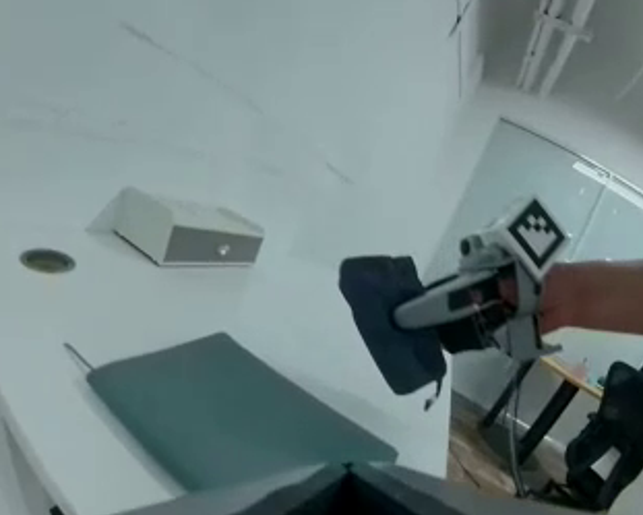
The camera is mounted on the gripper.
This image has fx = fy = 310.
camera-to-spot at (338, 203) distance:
112.7 centimetres
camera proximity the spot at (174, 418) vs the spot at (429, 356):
the spot at (174, 418)
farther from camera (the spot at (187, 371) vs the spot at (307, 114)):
the spot at (307, 114)
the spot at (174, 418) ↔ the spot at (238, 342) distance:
15.0 centimetres
